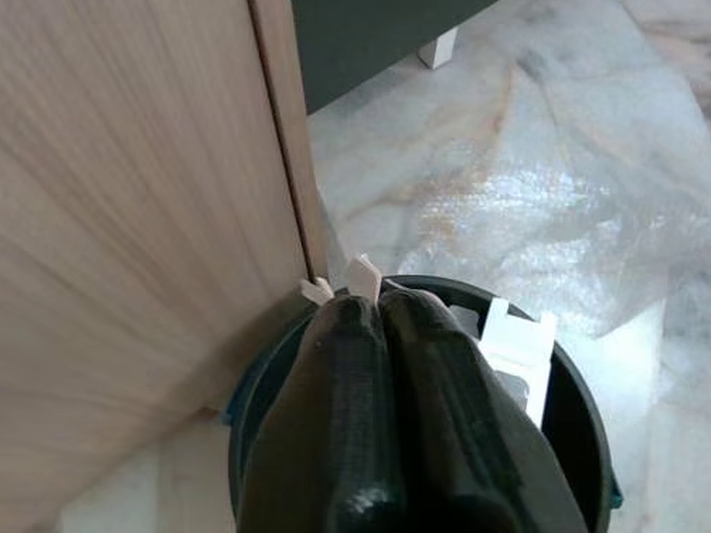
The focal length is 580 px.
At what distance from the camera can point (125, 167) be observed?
10.21 inches

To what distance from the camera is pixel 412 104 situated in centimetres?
93.8

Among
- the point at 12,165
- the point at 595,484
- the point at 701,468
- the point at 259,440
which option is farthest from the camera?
the point at 701,468

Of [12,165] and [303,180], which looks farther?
[303,180]

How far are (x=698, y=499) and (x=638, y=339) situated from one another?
0.205m

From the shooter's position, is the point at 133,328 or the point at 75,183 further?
the point at 133,328

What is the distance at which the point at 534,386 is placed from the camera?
472 mm

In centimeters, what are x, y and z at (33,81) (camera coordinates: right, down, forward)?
(-11.0, -6.3, 19.2)

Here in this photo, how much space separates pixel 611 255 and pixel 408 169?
321 mm

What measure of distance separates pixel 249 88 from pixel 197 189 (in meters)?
0.068

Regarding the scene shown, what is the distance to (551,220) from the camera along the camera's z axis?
0.863 meters

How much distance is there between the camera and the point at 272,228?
0.425 metres

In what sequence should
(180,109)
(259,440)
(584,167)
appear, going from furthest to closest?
(584,167) > (180,109) > (259,440)

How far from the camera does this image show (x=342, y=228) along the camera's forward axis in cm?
85.7

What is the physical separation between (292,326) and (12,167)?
329 mm

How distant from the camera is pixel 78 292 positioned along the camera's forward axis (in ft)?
1.033

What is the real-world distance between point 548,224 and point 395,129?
27.7 centimetres

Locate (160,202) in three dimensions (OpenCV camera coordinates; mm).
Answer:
(-104, -34, 302)

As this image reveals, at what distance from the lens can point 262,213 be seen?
1.291ft

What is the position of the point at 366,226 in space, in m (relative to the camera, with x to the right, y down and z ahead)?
(0.015, -0.061, 0.858)

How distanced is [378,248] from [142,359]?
17.87 inches

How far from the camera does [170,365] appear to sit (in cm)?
50.3

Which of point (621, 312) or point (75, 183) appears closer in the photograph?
point (75, 183)
